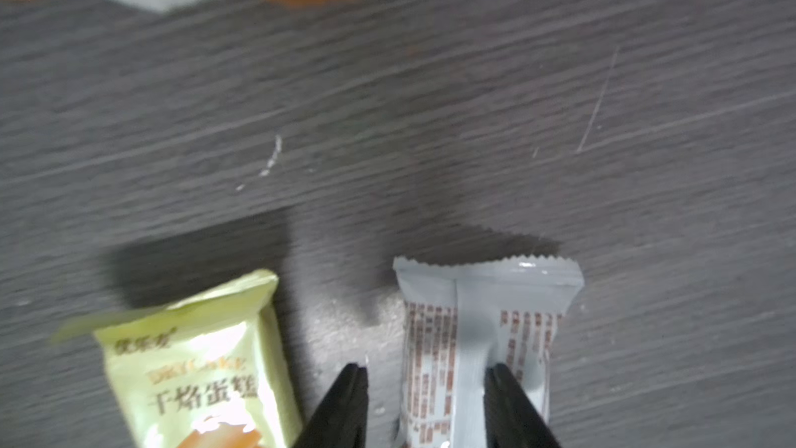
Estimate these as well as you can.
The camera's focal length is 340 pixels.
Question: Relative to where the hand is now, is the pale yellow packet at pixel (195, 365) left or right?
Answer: I'd say left.

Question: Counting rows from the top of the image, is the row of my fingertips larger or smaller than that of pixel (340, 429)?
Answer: The row number is smaller for the fingertips.

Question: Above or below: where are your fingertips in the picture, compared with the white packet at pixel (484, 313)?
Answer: The fingertips appear below the white packet at pixel (484, 313) in the picture.

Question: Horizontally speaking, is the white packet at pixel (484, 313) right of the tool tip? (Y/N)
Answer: Y

